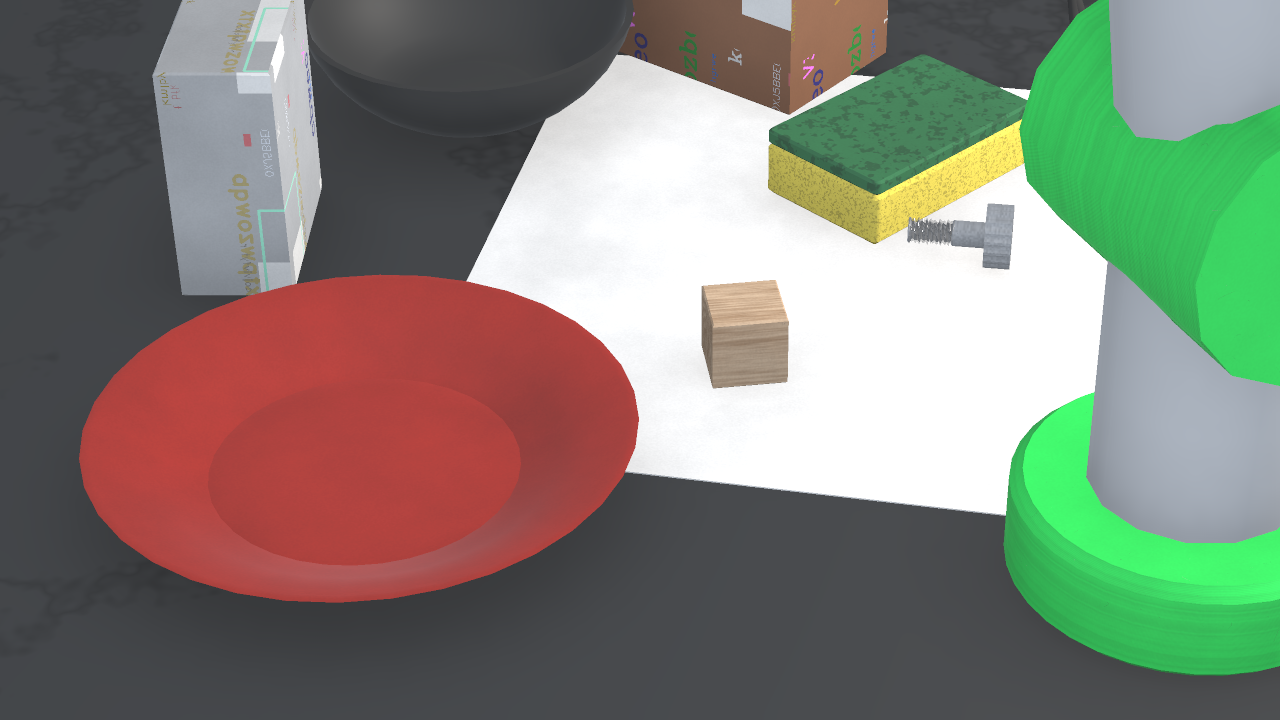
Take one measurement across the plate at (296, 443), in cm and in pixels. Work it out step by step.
Real size ≈ 18.3 cm
Edge pixels: (79, 460), (638, 417)
Size in the image = √((638 - 79)² + (460 - 417)²) = 561 px
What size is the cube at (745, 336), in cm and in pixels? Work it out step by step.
Real size ≈ 3.6 cm
Edge pixels: (741, 283), (749, 384)
Size in the image = √((749 - 741)² + (384 - 283)²) = 101 px
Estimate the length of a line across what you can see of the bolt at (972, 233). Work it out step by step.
Real size ≈ 3.9 cm
Edge pixels: (908, 229), (1011, 237)
Size in the image = √((1011 - 908)² + (237 - 229)²) = 103 px
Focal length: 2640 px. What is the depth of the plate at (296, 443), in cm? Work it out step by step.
Distance from the camera = focal length × real size / size in the image = 2640 × 18.3 / 561 = 86.1 cm
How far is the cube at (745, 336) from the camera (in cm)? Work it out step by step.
Distance from the camera = focal length × real size / size in the image = 2640 × 3.6 / 101 = 94.1 cm
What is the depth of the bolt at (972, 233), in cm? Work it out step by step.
Distance from the camera = focal length × real size / size in the image = 2640 × 3.9 / 103 = 100.0 cm
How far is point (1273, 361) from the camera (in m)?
0.736
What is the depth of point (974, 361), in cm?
93.6
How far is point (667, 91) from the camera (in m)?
1.104
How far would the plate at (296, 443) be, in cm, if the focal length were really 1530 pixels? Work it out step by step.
Distance from the camera = focal length × real size / size in the image = 1530 × 18.3 / 561 = 49.9 cm
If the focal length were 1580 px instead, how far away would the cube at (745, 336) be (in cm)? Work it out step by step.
Distance from the camera = focal length × real size / size in the image = 1580 × 3.6 / 101 = 56.3 cm
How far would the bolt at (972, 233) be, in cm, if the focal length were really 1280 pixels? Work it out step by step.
Distance from the camera = focal length × real size / size in the image = 1280 × 3.9 / 103 = 48.5 cm
